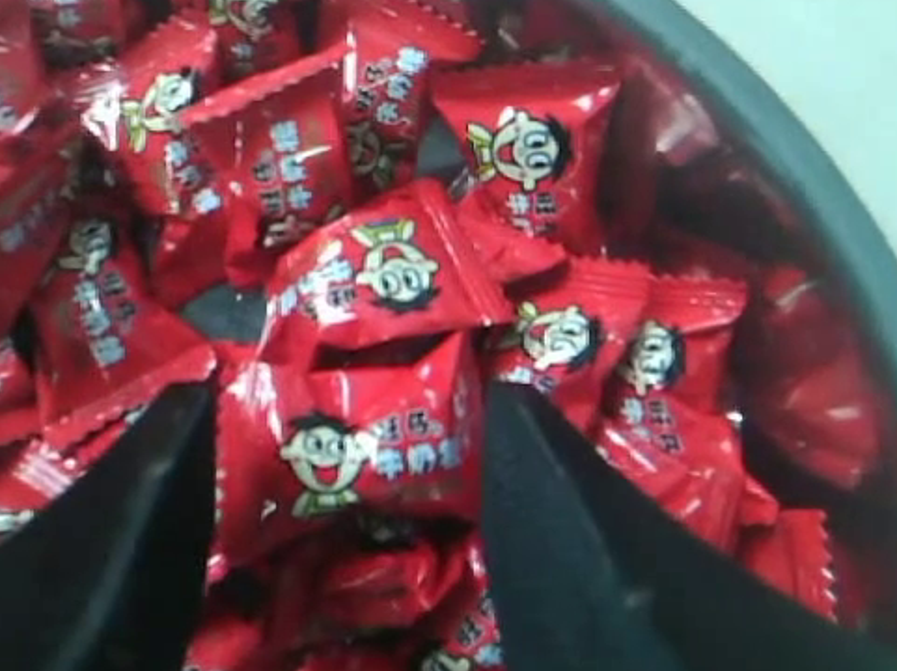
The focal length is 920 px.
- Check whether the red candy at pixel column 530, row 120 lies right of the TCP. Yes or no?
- Yes
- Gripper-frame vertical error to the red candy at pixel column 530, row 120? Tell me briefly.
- Go 0.032m up.
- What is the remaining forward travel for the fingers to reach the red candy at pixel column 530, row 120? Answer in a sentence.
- To be level with the red candy at pixel column 530, row 120, the gripper must still advance 0.044m.
